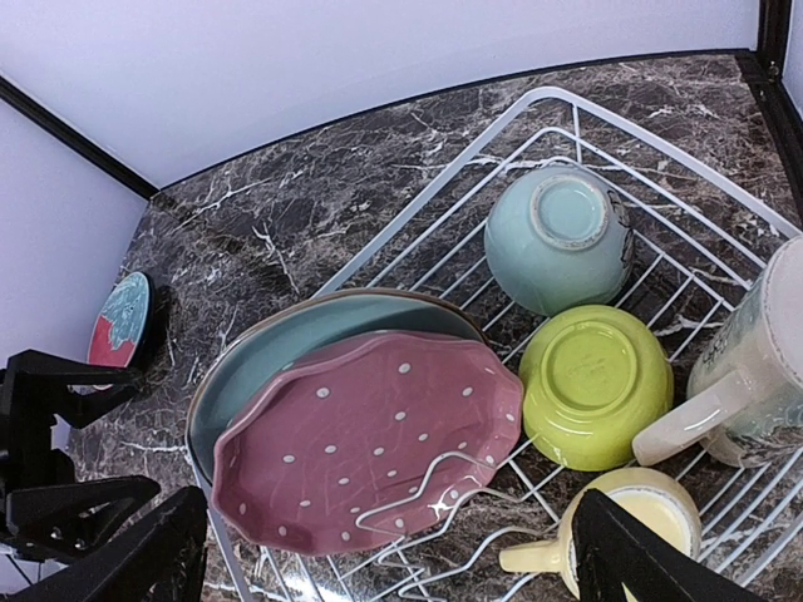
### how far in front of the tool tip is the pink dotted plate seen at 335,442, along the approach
10.3 centimeters

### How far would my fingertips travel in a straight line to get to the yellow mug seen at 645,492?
12.0 centimeters

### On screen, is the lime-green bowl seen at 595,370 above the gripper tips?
yes

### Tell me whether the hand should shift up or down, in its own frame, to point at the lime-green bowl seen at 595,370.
down

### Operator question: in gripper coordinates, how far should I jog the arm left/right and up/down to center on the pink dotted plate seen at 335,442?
left 3.0 centimeters and down 7.3 centimeters

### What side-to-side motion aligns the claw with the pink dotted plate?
left 3.0 centimeters

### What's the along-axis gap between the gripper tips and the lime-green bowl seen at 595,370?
12.9 centimeters

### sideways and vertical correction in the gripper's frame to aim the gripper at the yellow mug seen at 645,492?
right 10.5 centimeters and down 4.6 centimeters

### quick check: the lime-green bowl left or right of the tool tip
right

